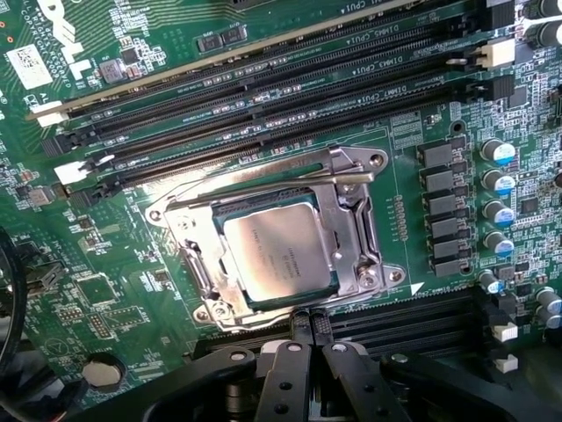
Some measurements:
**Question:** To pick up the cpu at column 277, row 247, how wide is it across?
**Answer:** 39 mm

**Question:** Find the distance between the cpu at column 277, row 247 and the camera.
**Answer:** 145 mm

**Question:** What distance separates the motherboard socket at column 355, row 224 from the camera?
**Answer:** 143 mm

